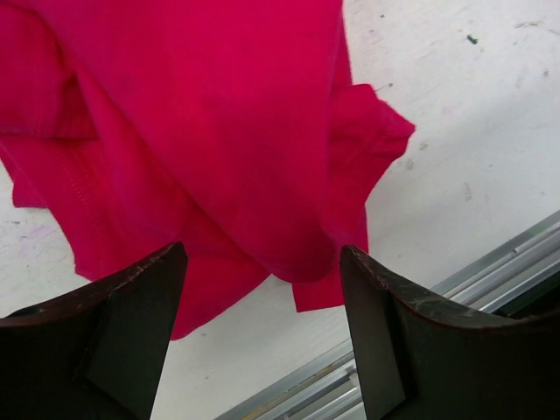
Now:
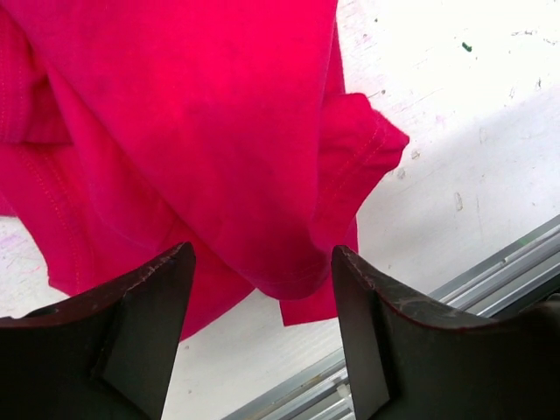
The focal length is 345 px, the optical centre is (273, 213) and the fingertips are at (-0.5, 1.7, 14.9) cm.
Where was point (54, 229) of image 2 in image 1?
[80, 220]
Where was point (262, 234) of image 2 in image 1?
[275, 219]
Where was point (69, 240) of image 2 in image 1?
[94, 229]
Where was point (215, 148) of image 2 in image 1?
[231, 139]
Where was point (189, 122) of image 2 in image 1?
[206, 116]
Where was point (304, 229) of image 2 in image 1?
[314, 217]
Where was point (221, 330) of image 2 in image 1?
[237, 316]
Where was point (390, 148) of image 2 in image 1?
[396, 136]
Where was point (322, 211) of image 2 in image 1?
[332, 199]
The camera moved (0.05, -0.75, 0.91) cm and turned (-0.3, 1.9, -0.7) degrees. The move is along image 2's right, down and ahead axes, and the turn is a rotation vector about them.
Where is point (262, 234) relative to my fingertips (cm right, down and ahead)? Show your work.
Same point in image 1: (275, 219)
Lens distortion: small
Corrected for the turn = (275, 219) rotated by (0.3, -1.9, 0.7) degrees = (263, 217)
Disparity in y = 217 - 234 = -17 px
Pixels from centre = 217 - 213 = 4 px
Depth = (focal length * move down - pixels from centre * move ahead) / disparity = (345 * (-0.75) - 4 * 0.91) / (-17) = (-258.75 - 3.64) / (-17) = -262.39 / (-17) = 15.4 cm
Right of the camera = (x - centre x) * depth / focal length = (262 - 273) * 15.4 / 345 = -0.5 cm
Down from the camera = (y - centre y) * depth / focal length = (234 - 213) * 15.4 / 345 = 0.9 cm
From the fingertips = (right, down, depth) - fingertips = (-0.5, 0.9, 15.4) - (-0.5, 1.7, 14.9) = (0.0, -0.8, 0.5) cm
Would the fingertips close on that exact spot? maybe
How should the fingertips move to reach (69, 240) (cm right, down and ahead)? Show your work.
Same point in image 1: (94, 229)
Lens distortion: small
Corrected for the turn = (94, 229) rotated by (0.3, -1.9, 0.7) degrees = (79, 225)
Disparity in y = 225 - 240 = -15 px
Pixels from centre = 225 - 213 = 12 px
Depth = (focal length * move down - pixels from centre * move ahead) / disparity = (345 * (-0.75) - 12 * 0.91) / (-15) = (-258.75 - 10.92) / (-15) = -269.67 / (-15) = 18.0 cm
Right of the camera ~ -10.8 cm
Down from the camera ~ 1.4 cm
From the fingertips = (right, down, depth) - fingertips = (-10.8, 1.4, 18.0) - (-0.5, 1.7, 14.9) = (-10.3, -0.3, 3.1) cm
Would the fingertips close on that exact spot? no
